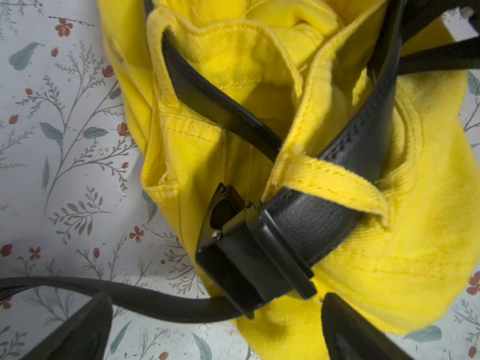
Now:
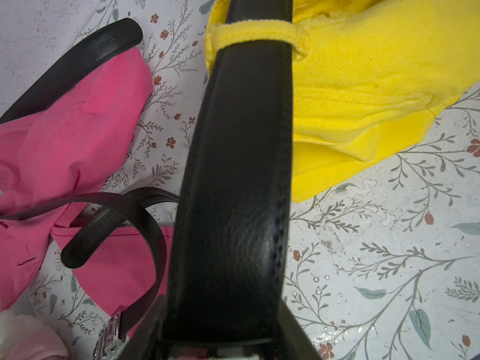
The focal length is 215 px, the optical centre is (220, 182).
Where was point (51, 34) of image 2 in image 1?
out of view
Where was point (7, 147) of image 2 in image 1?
out of view
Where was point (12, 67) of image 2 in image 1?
out of view
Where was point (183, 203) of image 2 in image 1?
moved
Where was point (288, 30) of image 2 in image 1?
moved
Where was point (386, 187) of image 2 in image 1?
hidden
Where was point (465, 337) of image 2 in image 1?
out of view
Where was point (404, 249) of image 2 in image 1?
out of view
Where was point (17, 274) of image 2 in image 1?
out of view
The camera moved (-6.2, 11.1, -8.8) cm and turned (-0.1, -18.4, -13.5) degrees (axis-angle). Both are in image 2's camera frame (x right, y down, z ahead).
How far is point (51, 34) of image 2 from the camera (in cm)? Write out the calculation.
Match in image 1: out of view, so can't triangulate
Estimated depth ≈ 43.0 cm
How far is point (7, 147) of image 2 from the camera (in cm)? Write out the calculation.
Match in image 1: out of view, so can't triangulate
Estimated depth ≈ 36.2 cm
